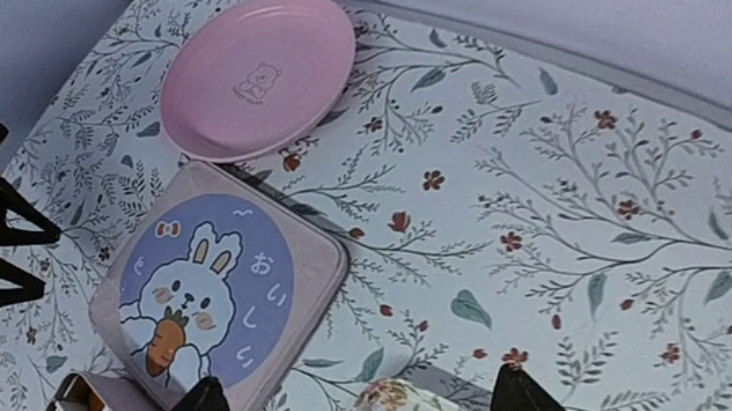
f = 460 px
The gap between the jaw tips and the pink plate at pixel (256,77) is about 37 centimetres.
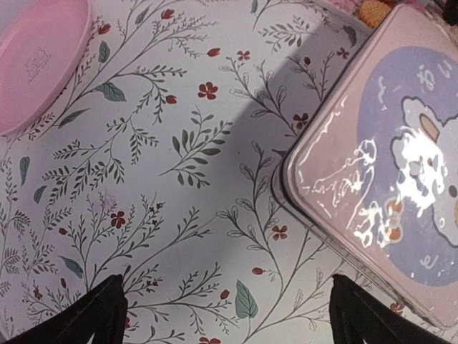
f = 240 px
The gap between the jaw tips and the pink plate at pixel (44,44) is about 33 centimetres.
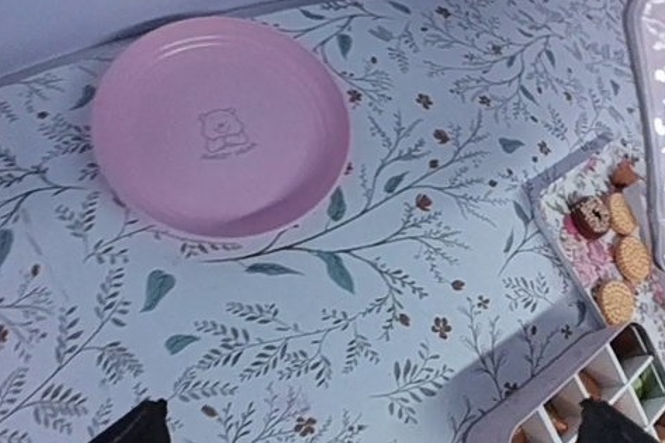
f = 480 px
The gap between the jaw tips and the pink plate at pixel (222,120) is about 31 centimetres.
